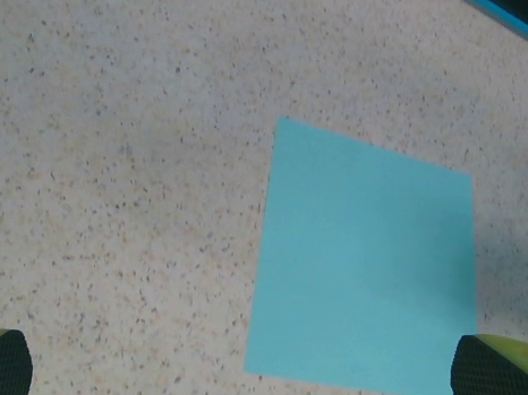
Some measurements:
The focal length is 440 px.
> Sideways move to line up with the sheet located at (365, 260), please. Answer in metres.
right: 0.094 meters
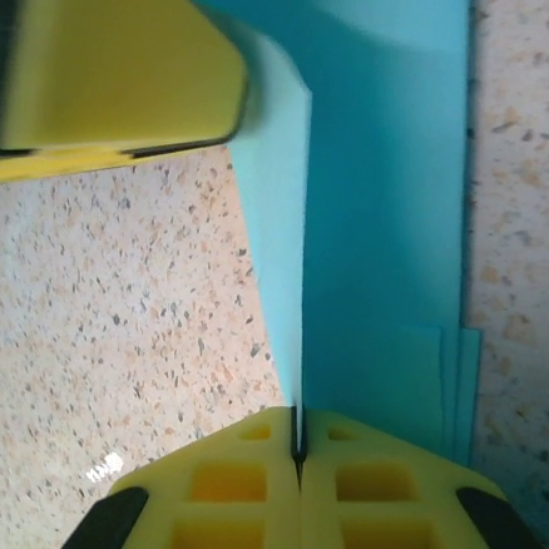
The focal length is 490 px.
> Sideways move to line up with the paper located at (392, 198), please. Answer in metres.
right: 0.017 meters
